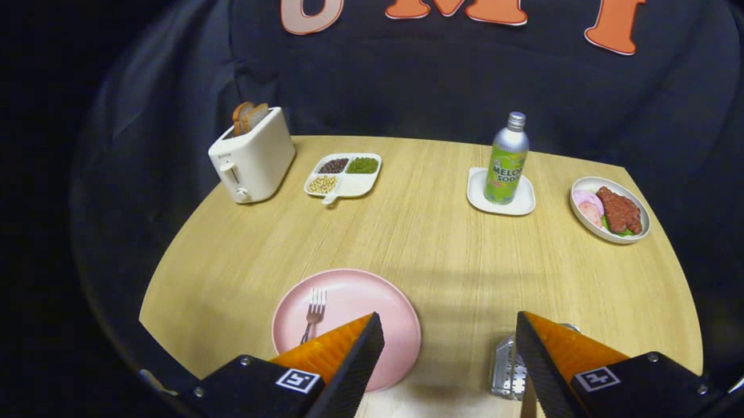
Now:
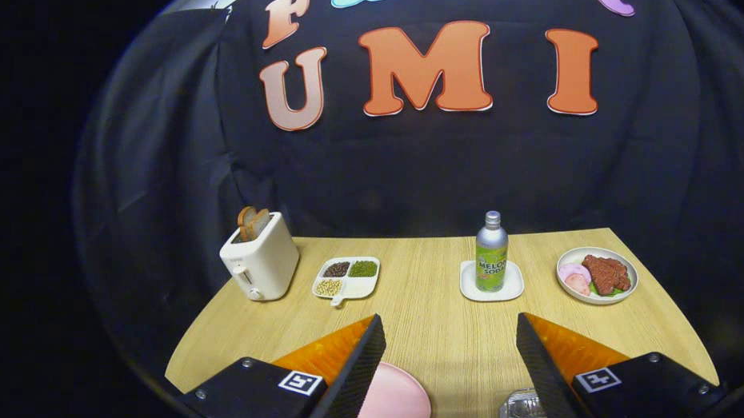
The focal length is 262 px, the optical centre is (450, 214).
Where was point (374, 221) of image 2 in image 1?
[379, 126]
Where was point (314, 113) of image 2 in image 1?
[330, 17]
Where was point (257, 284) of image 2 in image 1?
[245, 182]
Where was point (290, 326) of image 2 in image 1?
[275, 230]
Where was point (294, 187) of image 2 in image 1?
[299, 87]
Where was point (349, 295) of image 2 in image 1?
[343, 193]
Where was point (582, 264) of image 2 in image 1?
[597, 194]
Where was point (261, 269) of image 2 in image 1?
[251, 166]
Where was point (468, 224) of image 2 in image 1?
[482, 132]
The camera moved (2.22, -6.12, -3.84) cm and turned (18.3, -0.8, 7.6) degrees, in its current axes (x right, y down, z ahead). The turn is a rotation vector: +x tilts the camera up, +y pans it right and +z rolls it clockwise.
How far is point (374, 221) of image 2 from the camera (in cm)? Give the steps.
In image 1: (379, 126)
Lens distortion: too large to triangulate
Estimated depth ≈ 84.4 cm
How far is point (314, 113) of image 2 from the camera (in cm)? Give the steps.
In image 1: (330, 17)
Lens distortion: too large to triangulate
Estimated depth ≈ 66.3 cm
